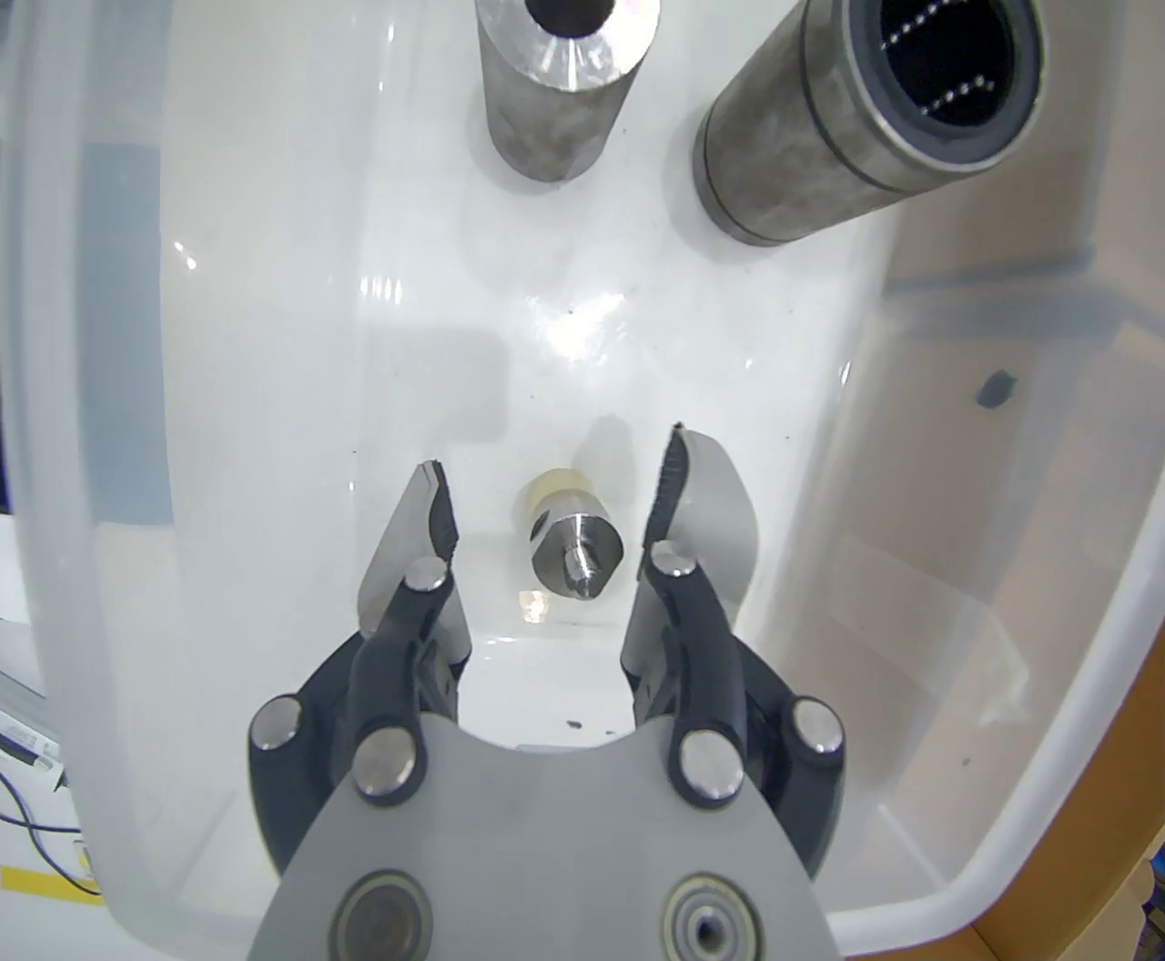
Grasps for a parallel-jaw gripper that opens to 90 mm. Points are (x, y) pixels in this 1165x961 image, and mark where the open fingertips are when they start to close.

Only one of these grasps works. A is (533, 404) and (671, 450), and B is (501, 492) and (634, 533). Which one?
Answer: B

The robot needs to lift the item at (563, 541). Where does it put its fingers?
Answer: [[498, 541], [637, 501]]

